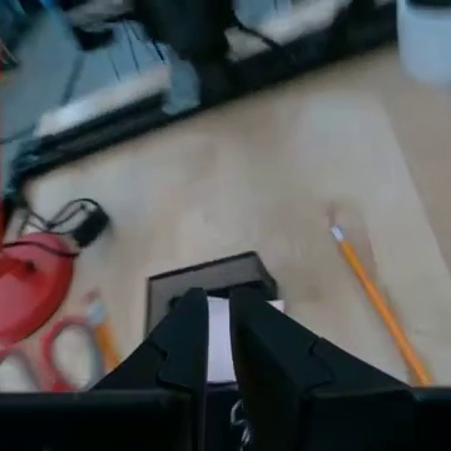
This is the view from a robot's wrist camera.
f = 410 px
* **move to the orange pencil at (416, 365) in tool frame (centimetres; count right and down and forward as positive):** 15.0, 12.1, 12.6
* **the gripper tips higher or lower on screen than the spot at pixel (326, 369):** higher
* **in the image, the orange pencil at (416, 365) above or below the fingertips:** below
